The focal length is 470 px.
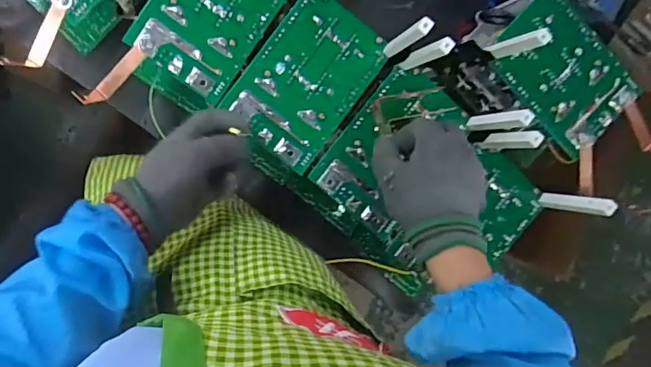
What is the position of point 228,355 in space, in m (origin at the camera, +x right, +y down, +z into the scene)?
(-0.051, 0.089, 0.237)

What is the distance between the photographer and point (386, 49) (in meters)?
0.511

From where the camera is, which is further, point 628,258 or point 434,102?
point 628,258

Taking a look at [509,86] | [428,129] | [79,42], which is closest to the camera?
[428,129]

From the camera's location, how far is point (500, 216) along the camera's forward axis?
566 mm

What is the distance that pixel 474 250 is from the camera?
404 mm

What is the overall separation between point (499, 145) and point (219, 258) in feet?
1.010

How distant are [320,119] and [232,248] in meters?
0.161

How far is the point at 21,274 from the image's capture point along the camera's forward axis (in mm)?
327

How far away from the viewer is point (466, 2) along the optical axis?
63.3cm

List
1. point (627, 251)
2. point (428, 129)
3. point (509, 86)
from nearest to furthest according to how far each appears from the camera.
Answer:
point (428, 129) → point (509, 86) → point (627, 251)

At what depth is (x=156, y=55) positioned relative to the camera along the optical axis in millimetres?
455

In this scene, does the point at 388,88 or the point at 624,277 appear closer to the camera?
the point at 388,88

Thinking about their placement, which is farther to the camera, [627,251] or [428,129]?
[627,251]

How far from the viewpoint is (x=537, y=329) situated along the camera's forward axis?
1.267 feet

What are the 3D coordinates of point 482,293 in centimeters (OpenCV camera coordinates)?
(11.5, 8.4, 38.7)

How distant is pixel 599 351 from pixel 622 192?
0.498 m

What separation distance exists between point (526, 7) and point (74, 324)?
55.5 cm

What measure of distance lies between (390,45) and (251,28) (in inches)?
5.66

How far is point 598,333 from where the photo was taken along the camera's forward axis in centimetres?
164.3

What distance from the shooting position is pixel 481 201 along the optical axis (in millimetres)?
436

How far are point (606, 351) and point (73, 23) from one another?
1.749 metres

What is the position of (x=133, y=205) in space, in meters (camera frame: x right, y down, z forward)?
(-0.157, 0.017, 0.363)
